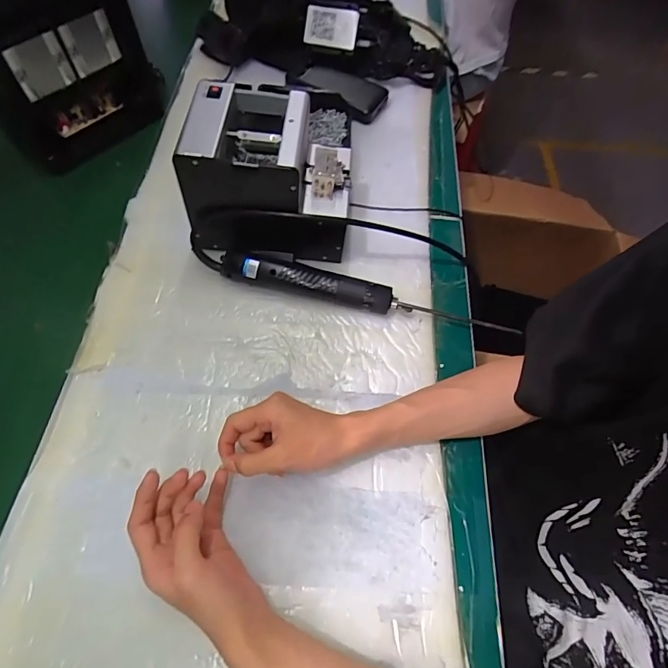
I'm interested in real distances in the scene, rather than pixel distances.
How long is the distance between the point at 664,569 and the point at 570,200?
109.7 cm

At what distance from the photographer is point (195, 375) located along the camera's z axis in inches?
18.29

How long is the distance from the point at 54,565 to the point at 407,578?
0.980ft

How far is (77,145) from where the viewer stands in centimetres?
68.3

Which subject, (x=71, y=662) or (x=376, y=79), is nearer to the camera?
(x=71, y=662)

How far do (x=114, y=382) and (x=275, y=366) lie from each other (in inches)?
6.50

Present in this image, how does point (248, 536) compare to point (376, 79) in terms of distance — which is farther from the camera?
point (376, 79)

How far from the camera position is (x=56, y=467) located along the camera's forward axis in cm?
41.1

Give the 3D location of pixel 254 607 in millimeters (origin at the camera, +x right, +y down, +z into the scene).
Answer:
(-59, 203, 326)

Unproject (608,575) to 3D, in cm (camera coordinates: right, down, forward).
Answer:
(18.2, 16.0, 29.0)

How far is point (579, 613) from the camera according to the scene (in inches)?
12.78

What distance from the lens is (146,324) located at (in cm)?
49.1

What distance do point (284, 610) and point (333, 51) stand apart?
760 mm

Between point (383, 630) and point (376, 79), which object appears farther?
point (376, 79)

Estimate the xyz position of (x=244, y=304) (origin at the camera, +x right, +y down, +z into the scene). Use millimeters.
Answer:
(-104, -35, 510)

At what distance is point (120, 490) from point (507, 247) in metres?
1.065

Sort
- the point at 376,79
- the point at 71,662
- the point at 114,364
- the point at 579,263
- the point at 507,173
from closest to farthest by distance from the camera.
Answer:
the point at 71,662 → the point at 114,364 → the point at 376,79 → the point at 579,263 → the point at 507,173

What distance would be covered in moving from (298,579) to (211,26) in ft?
2.596

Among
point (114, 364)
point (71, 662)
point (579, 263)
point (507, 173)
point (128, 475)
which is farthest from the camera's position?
point (507, 173)

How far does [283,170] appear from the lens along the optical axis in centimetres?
42.9

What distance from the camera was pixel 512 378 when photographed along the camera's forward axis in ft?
1.409

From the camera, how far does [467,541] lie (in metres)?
0.411

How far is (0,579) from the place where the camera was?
0.360 m
